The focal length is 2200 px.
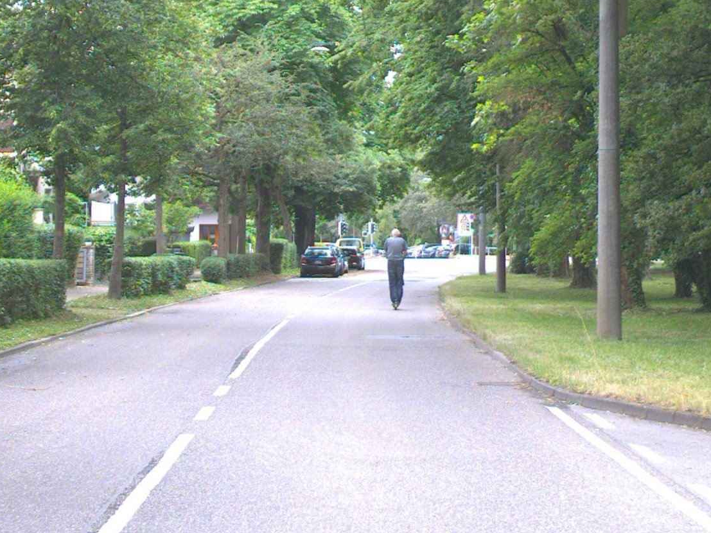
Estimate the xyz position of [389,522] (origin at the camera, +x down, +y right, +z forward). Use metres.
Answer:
(1.40, 0.19, 12.12)

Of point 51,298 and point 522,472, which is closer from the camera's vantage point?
point 522,472

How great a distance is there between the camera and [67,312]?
39719 millimetres

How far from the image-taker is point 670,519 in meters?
12.4

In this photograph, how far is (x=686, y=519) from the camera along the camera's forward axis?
12.4m

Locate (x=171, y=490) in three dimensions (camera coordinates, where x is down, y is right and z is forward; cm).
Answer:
(138, -114, 1365)

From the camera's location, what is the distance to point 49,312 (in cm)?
3771

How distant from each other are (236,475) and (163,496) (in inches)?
54.9

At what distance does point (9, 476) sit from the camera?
47.0 ft

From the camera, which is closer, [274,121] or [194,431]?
[194,431]

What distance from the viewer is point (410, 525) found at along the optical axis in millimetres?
11967

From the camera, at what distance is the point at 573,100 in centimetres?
4300

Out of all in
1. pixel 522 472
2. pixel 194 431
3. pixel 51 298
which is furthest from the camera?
pixel 51 298

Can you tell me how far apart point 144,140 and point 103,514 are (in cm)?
3797

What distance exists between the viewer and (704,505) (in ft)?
43.3

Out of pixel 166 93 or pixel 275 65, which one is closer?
pixel 166 93

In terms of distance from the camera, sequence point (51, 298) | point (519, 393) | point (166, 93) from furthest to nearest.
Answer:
point (166, 93), point (51, 298), point (519, 393)

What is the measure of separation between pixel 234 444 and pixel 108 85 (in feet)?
85.0

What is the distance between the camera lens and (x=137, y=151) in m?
49.3

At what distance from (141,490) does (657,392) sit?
7759 mm

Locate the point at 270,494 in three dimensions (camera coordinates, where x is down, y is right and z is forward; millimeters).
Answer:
(1377, -519, 13356)

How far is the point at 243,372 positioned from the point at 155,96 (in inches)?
654

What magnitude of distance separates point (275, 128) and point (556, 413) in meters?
58.3
